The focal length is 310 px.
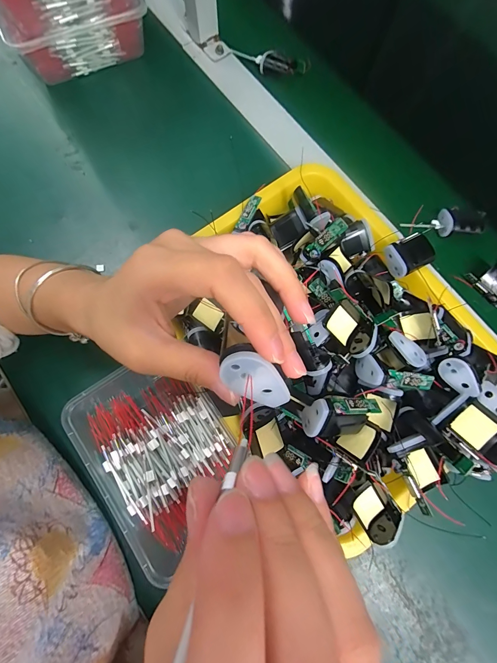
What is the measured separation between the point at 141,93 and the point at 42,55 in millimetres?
111

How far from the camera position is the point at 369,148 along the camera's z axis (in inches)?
18.70

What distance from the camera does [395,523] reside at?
25.6 centimetres

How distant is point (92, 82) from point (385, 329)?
484 millimetres

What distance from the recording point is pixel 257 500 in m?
0.084

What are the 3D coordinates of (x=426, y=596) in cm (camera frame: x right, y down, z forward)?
(16.6, 24.6, 28.6)

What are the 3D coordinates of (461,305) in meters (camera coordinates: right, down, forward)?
(0.219, -0.026, 0.316)

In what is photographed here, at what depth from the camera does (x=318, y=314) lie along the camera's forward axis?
278 millimetres

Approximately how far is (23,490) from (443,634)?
0.379 m

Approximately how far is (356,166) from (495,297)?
293 mm

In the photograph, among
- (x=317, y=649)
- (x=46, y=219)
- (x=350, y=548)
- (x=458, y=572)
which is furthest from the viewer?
(x=46, y=219)

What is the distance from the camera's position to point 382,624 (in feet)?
0.912

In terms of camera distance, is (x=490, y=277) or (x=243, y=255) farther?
(x=490, y=277)

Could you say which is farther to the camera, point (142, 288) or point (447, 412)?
point (447, 412)

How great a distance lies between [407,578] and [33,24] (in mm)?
704

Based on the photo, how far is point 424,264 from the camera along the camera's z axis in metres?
0.322

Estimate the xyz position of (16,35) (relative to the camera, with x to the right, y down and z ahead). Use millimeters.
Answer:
(-270, -344, 358)

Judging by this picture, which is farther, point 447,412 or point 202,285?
point 447,412

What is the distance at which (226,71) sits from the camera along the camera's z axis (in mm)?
416

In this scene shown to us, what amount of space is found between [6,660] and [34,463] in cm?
11.8

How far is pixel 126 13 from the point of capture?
36.0 cm

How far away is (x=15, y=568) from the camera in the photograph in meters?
0.180

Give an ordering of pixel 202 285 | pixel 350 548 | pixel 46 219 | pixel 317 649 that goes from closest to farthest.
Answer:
pixel 317 649 < pixel 202 285 < pixel 350 548 < pixel 46 219
